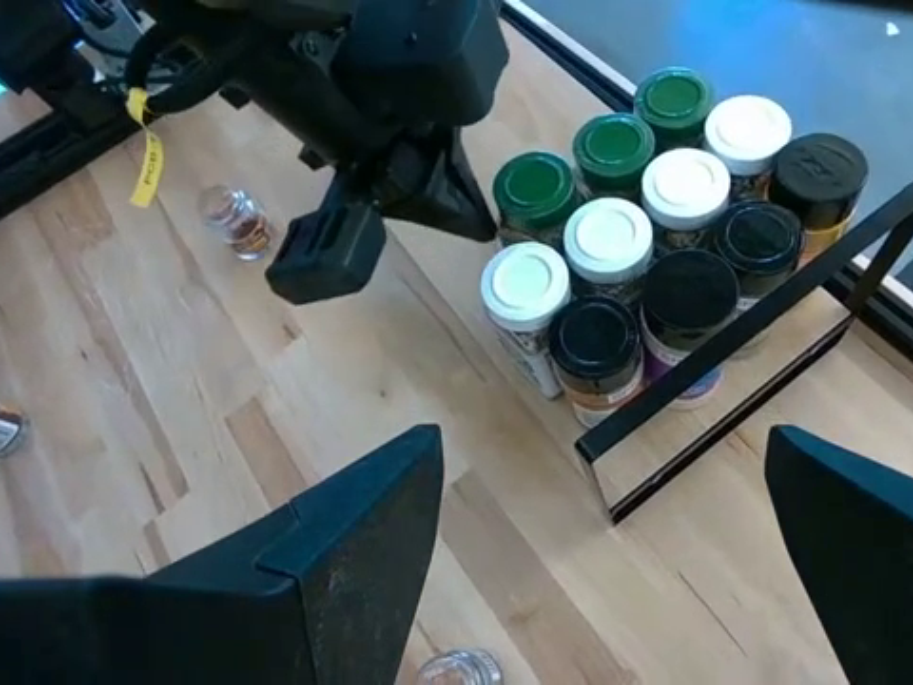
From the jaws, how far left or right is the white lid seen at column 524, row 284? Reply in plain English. With respect to the gripper tips, the lateral displacement of the white lid seen at column 524, row 284 is 24 millimeters left.
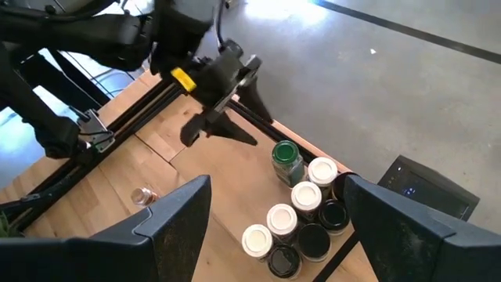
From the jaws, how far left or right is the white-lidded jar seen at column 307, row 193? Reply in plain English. With respect to the gripper tips, the lateral displacement of the white-lidded jar seen at column 307, row 193 is 67 millimeters right.
